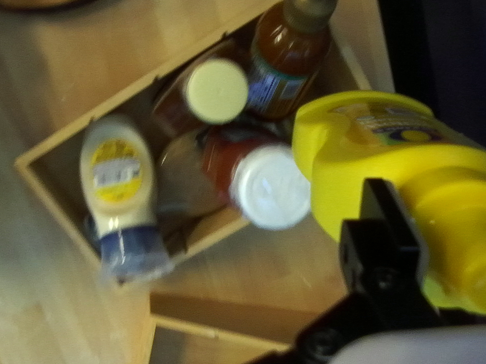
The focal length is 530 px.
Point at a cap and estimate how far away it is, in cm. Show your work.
Pixel: (269, 191)
Edge pixels: (250, 153), (290, 227)
Size in the image = sqrt((290 - 250)**2 + (227 - 153)**2) = 84 px
True size ~ 5.4 cm
Distance from the camera = focal length * true size / size in the image = 530 * 5.4 / 84 = 34.1 cm
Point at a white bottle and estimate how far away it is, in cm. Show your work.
Pixel: (116, 157)
Edge pixels: (87, 205), (153, 193)
Size in the image = sqrt((153 - 87)**2 + (205 - 193)**2) = 67 px
True size ~ 5.5 cm
Distance from the camera = focal length * true size / size in the image = 530 * 5.5 / 67 = 43.5 cm
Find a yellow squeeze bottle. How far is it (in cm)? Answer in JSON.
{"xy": [369, 134], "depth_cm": 19.1}
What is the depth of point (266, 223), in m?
0.334
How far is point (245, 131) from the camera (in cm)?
40.6
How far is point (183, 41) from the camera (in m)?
0.496
